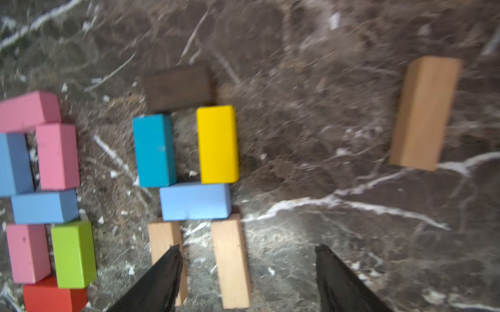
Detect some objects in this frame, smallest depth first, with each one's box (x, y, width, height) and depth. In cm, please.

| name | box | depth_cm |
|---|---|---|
| natural wooden block | [389, 56, 73, 115] | 12.5 |
| yellow block | [197, 106, 42, 78] | 14.7 |
| dark brown block | [143, 64, 72, 49] | 15.2 |
| natural wooden block | [211, 213, 40, 96] | 15.2 |
| blue block | [160, 182, 72, 39] | 15.5 |
| blue block | [133, 114, 44, 73] | 15.7 |
| natural wooden block | [148, 218, 40, 88] | 16.3 |
| pink block | [36, 124, 44, 66] | 17.1 |
| green block | [51, 221, 46, 68] | 17.6 |

